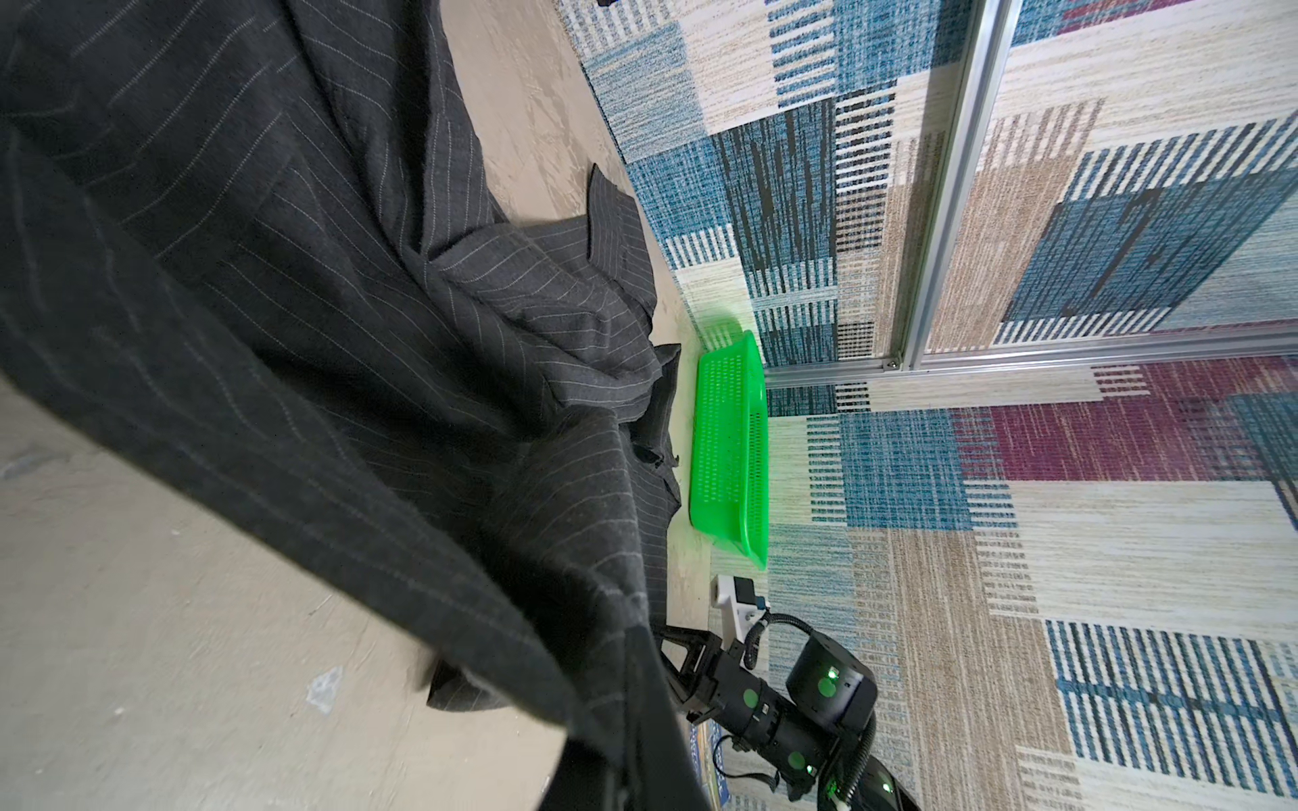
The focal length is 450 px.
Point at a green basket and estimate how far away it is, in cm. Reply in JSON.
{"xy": [727, 471], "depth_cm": 72.3}
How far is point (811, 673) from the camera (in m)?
0.45
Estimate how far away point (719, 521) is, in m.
0.71
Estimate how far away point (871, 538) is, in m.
0.82
